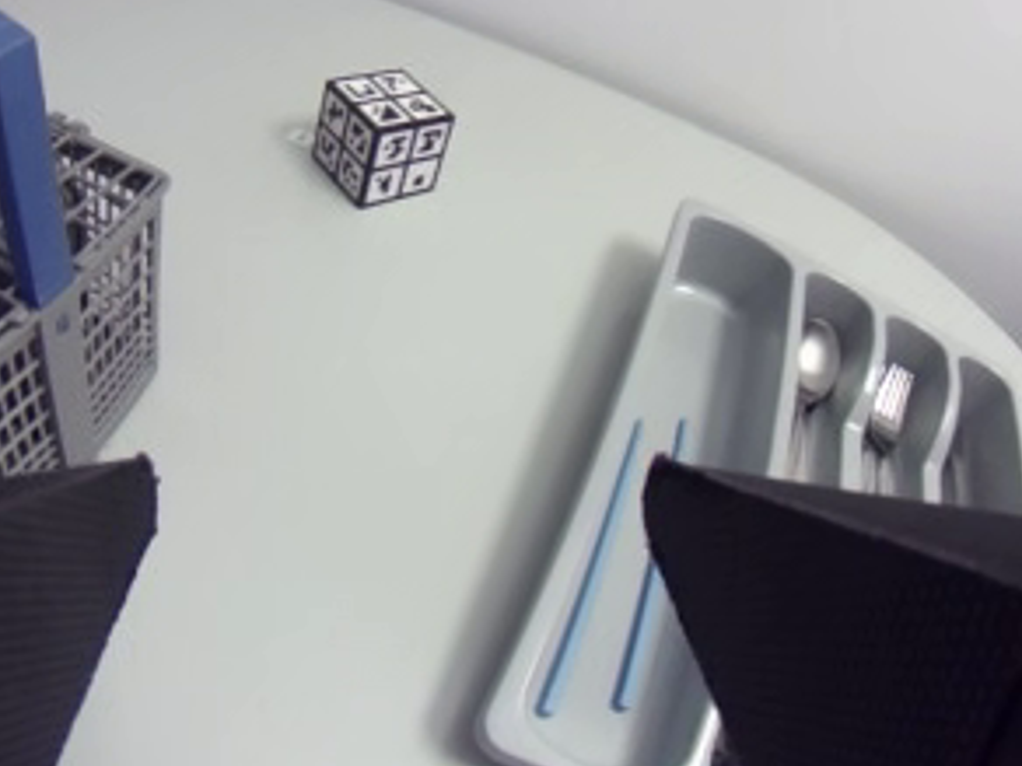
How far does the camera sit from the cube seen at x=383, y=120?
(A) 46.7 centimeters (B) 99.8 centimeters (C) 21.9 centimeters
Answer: A
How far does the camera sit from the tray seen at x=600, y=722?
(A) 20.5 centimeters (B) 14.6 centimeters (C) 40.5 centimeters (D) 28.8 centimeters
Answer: D
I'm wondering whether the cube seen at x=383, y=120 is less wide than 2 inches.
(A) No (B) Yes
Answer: A
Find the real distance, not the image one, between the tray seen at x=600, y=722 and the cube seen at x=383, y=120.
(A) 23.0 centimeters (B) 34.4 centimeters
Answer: B
